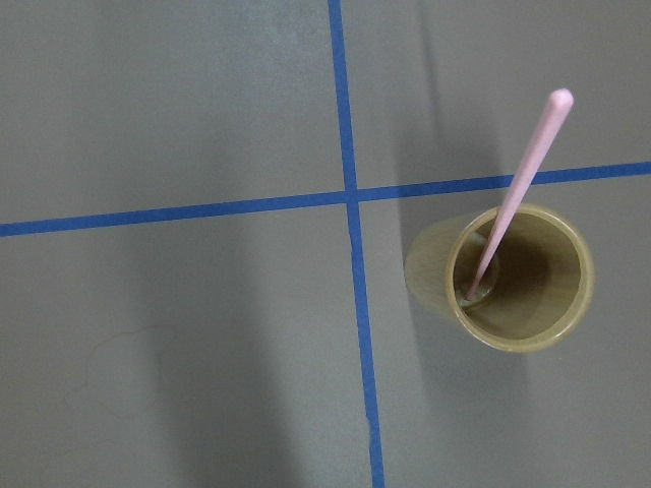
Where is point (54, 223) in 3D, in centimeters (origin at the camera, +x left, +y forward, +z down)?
(22.0, 38.0, -1.6)

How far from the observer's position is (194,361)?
382 mm

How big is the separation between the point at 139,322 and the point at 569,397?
356 millimetres

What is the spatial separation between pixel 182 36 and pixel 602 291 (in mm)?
401

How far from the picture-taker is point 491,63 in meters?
0.38

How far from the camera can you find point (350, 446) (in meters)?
0.38

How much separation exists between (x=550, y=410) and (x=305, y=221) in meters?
0.25

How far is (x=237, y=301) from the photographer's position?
1.255 ft

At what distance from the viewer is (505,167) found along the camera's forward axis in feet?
1.26

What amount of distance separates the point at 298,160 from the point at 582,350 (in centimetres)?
28.0

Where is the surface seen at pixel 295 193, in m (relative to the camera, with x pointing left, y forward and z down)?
(0.025, 0.382, -0.040)

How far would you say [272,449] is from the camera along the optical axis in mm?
383

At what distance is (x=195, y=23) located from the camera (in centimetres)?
38.0

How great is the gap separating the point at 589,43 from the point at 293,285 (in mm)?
313

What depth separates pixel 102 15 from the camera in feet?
1.24

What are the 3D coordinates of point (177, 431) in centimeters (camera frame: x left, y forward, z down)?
(12.1, 38.3, 15.4)

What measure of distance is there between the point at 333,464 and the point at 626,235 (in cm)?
30.5

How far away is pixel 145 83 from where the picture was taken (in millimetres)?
380
